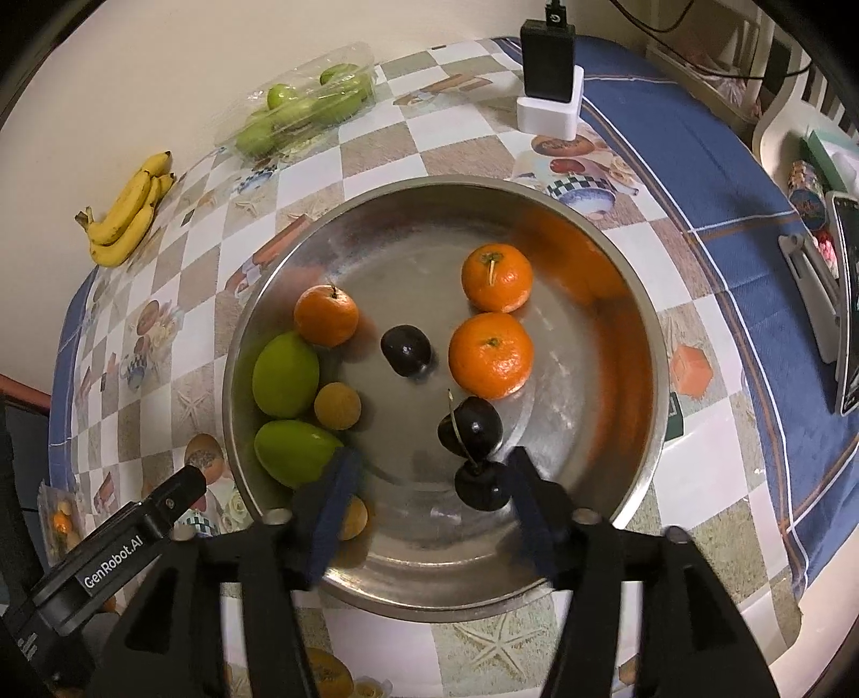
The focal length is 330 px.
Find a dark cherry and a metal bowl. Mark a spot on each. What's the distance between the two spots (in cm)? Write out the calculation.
Dark cherry: at (478, 422), depth ≈ 14.2 cm
Metal bowl: at (589, 415), depth ≈ 15.1 cm
Gap across the image ≈ 5.9 cm
Depth gap = 15.1 − 14.2 = 0.9 cm
Straight-line distance = √(gap across the image² + depth gap²) = √(5.9² + 0.9²) = 6.0 cm
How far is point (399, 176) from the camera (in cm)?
22.4
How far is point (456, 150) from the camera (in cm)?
22.0
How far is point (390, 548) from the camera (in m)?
0.156
